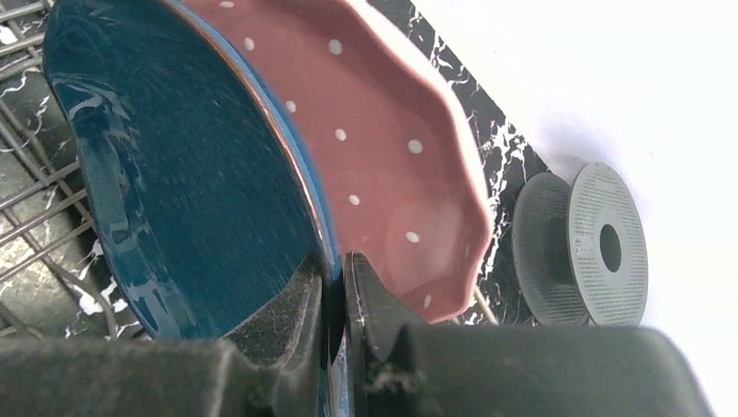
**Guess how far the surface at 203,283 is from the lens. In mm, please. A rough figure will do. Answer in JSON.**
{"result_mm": 197}

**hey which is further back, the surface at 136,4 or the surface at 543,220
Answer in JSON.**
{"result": "surface at 543,220"}

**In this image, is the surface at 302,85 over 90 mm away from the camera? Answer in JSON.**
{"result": true}

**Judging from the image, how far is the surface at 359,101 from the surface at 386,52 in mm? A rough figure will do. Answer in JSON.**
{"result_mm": 34}

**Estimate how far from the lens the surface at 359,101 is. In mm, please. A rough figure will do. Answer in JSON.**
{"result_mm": 191}

